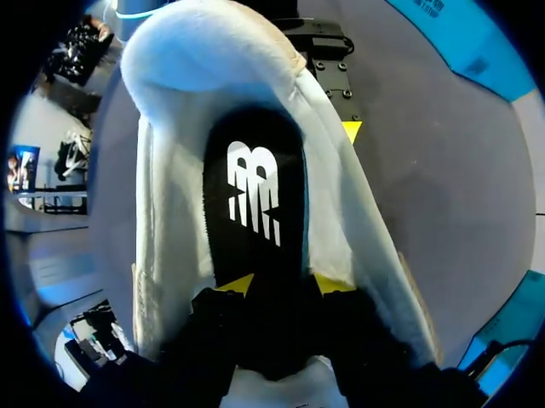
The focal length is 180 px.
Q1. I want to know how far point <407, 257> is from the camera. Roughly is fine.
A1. I'd say 5 inches.

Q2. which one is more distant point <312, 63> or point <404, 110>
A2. That's point <404, 110>.

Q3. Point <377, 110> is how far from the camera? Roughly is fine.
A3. About 5 inches.

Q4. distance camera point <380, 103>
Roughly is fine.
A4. Somewhere near 5 inches.

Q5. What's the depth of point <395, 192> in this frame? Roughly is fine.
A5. It's roughly 5 inches from the lens.

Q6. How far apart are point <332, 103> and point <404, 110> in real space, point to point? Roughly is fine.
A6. Looks like 4 inches.

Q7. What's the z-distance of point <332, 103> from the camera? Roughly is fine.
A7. The camera is 3 inches from point <332, 103>.

